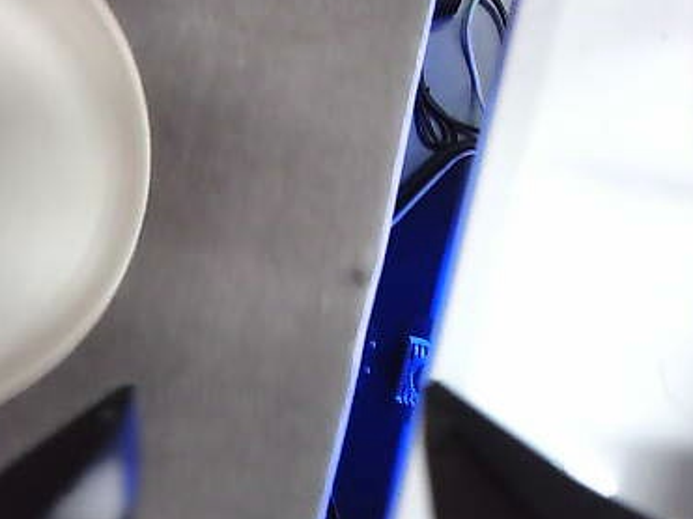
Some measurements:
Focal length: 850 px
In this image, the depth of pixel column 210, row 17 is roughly 32 cm.
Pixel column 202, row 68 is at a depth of 32 cm.
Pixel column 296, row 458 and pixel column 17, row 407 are 11 cm apart.
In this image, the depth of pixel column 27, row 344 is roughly 31 cm.
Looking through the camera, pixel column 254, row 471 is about 33 cm away.
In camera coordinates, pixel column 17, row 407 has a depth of 32 cm.
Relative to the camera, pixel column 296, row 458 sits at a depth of 33 cm.
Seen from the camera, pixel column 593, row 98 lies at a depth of 33 cm.
